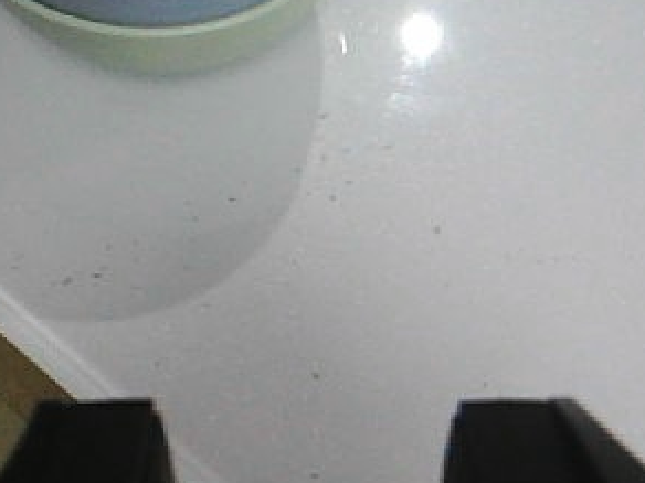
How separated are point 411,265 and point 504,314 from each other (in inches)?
1.25

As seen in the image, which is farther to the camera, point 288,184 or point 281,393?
point 288,184

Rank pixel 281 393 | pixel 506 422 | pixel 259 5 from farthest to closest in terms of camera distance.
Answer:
pixel 281 393 → pixel 259 5 → pixel 506 422

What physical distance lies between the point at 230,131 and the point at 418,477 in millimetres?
124

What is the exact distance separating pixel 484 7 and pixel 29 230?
0.568 feet

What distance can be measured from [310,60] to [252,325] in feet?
0.313

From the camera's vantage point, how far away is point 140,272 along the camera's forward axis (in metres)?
0.332

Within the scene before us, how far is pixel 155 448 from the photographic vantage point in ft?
0.325

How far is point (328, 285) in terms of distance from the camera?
33.7 centimetres

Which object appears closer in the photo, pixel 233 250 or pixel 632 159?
pixel 233 250

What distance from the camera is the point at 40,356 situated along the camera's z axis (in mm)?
321

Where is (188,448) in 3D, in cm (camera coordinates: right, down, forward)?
(-3.8, 5.9, 31.4)

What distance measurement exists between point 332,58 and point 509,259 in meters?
0.090

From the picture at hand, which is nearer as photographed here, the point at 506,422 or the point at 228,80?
the point at 506,422

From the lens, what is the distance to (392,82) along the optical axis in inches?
14.37

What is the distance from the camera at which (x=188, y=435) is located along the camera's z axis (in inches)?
12.43

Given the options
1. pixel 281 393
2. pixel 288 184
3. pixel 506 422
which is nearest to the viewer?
pixel 506 422

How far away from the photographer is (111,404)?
0.104m

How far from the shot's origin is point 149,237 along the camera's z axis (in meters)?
0.337

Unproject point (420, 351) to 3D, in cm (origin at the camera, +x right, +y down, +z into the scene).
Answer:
(3.0, 3.3, 33.2)

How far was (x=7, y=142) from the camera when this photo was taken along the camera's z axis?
1.129ft

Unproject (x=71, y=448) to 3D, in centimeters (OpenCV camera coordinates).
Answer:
(-2.2, 1.8, 9.6)
